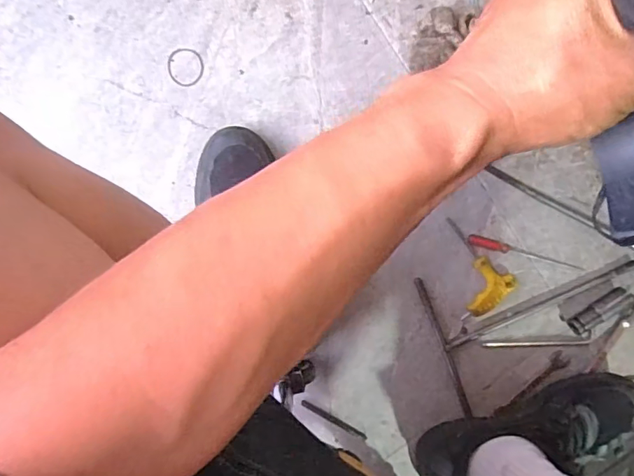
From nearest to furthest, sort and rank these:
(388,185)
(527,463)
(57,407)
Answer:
1. (57,407)
2. (388,185)
3. (527,463)

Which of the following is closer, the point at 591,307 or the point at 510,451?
the point at 510,451

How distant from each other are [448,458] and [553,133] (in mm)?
489

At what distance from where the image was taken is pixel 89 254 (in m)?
0.239

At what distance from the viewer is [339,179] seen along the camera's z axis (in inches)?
7.66

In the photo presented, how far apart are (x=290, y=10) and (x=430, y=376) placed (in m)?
0.500

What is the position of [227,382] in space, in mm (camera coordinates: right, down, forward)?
(-32, 52, 176)

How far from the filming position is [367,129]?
0.208 metres

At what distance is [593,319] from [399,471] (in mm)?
319

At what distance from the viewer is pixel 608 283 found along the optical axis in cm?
64.4

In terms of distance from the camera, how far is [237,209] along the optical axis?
0.625ft

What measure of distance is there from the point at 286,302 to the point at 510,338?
54.6 cm

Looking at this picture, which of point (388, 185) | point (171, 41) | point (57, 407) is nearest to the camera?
point (57, 407)

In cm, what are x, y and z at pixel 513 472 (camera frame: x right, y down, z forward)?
(20.7, 24.7, 51.6)

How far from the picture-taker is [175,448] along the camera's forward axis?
0.582 feet

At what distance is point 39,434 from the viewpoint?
148mm

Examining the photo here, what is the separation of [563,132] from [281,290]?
0.476ft

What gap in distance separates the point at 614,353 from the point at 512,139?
0.581m

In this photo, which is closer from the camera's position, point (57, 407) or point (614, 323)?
point (57, 407)

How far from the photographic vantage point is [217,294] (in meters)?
0.173

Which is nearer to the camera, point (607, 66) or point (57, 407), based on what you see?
point (57, 407)

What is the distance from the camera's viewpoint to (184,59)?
1.984 ft

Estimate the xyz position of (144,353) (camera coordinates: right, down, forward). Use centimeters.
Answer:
(-5.7, 3.8, 16.2)
